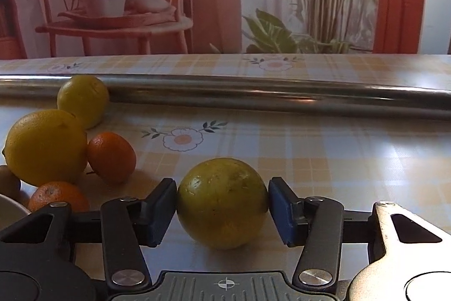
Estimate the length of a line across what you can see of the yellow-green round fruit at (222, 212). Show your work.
Real span ≈ 4.1 cm
Opposite edges: (222, 157), (222, 250)
Span in pixels = 250 − 157 = 93 px
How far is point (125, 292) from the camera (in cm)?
5.4
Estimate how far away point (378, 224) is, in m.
0.077
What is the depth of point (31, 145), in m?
0.176
